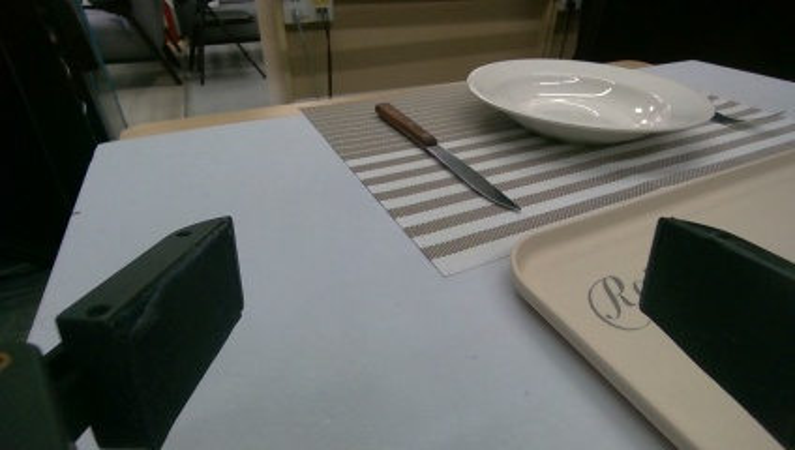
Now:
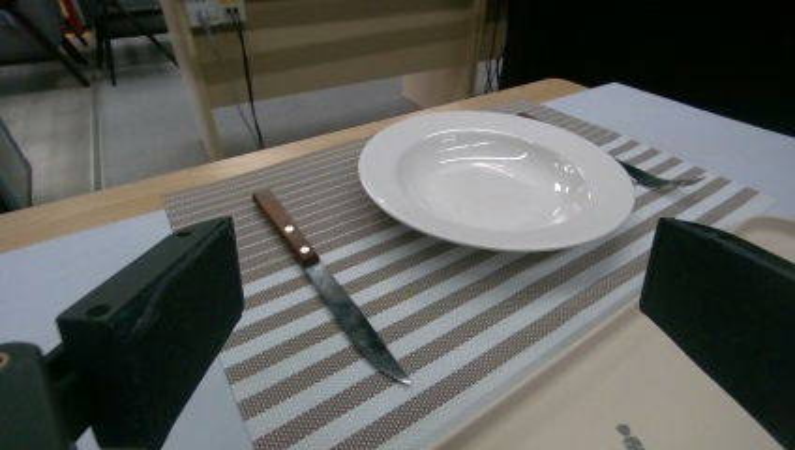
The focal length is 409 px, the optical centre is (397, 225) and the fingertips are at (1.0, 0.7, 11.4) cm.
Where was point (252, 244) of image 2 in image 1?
[378, 135]
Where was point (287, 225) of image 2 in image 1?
[409, 122]
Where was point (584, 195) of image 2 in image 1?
[665, 113]
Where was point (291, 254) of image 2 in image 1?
[412, 141]
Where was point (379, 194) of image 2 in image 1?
[490, 97]
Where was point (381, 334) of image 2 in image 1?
[494, 186]
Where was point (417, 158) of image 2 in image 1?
[514, 88]
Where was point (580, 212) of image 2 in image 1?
[660, 122]
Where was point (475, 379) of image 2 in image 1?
[574, 214]
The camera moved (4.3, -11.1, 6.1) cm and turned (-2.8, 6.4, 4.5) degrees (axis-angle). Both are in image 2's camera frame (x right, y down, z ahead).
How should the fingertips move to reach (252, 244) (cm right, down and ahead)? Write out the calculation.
Same point in image 1: (378, 135)
Lens distortion: small
Without the rotation = (378, 135) rotated by (2.8, -6.4, -4.5) degrees = (323, 116)
Parallax in y = 116 - 244 = -128 px
Pixels from centre = 116 - 225 = -109 px
Depth = (focal length * move down - pixels from centre * move ahead) / parallax = (409 * (-11.1) - (-109) * 6.1) / (-128) = (-4539.9 - (-664.9)) / (-128) = -3875 / (-128) = 30.3 cm
Right of the camera = (x - centre x) * depth / focal length = (252 - 397) * 30.3 / 409 = -10.7 cm
Down from the camera = (y - centre y) * depth / focal length = (244 - 225) * 30.3 / 409 = 1.4 cm
From the fingertips = (right, down, depth) - fingertips = (-10.7, 1.4, 30.3) - (1.0, 0.7, 11.4) = (-11.7, 0.7, 18.9) cm
Between the fingers? no
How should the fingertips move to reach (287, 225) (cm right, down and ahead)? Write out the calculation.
Same point in image 1: (409, 122)
Lens distortion: small
Without the rotation = (409, 122) rotated by (2.8, -6.4, -4.5) degrees = (354, 101)
Parallax in y = 101 - 225 = -124 px
Pixels from centre = 101 - 225 = -124 px
Depth = (focal length * move down - pixels from centre * move ahead) / parallax = (409 * (-11.1) - (-124) * 6.1) / (-124) = (-4539.9 - (-756.4)) / (-124) = -3783.5 / (-124) = 30.5 cm
Right of the camera = (x - centre x) * depth / focal length = (287 - 397) * 30.5 / 409 = -8.2 cm
Down from the camera = (y - centre y) * depth / focal length = (225 - 225) * 30.5 / 409 = 0.0 cm
From the fingertips = (right, down, depth) - fingertips = (-8.2, 0.0, 30.5) - (1.0, 0.7, 11.4) = (-9.2, -0.7, 19.1) cm
Between the fingers? no
